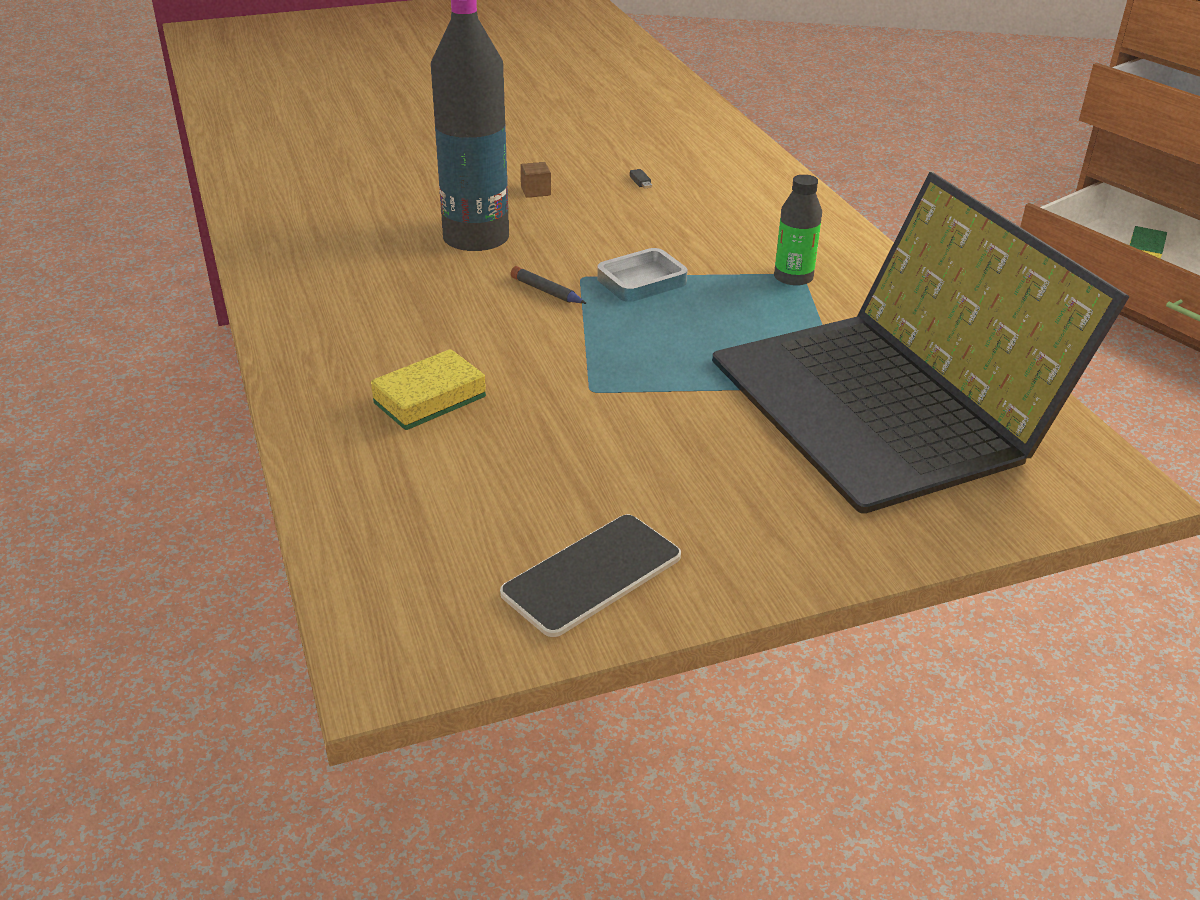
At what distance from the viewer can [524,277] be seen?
1503 millimetres

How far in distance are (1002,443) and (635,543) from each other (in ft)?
1.336

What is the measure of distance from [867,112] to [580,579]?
300.6cm

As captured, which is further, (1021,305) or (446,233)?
(446,233)

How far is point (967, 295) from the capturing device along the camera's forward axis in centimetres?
130.2

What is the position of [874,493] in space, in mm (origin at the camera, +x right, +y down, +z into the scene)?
(265, 42, 1173)

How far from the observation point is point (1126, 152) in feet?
8.541

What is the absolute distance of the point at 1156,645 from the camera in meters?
1.945

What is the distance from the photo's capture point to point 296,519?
3.773 feet

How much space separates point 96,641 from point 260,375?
2.663 ft

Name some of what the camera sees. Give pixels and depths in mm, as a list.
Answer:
- marker [545, 285]: 1486 mm
- sponge [428, 389]: 1274 mm

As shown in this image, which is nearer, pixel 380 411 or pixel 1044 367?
pixel 1044 367

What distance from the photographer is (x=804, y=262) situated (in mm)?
1501

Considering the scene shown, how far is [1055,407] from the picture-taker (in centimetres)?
119.9

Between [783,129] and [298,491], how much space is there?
108.39 inches

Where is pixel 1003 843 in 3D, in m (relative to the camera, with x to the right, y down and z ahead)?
(0.547, 0.533, 1.647)

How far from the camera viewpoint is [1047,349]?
1211mm

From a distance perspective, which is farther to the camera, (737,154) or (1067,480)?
(737,154)
